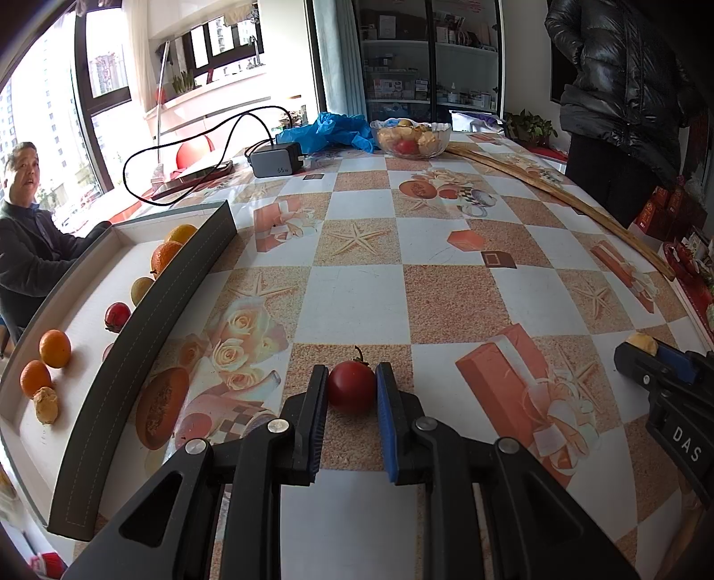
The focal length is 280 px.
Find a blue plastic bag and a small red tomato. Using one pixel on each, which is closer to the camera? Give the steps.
Blue plastic bag: at (343, 130), depth ~ 39.0 cm
Small red tomato: at (350, 381), depth ~ 10.5 cm
Compare the depths: 10.5 < 39.0
Closer to the camera: small red tomato
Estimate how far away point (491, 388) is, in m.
0.115
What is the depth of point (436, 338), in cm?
13.9
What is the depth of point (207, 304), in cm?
17.2
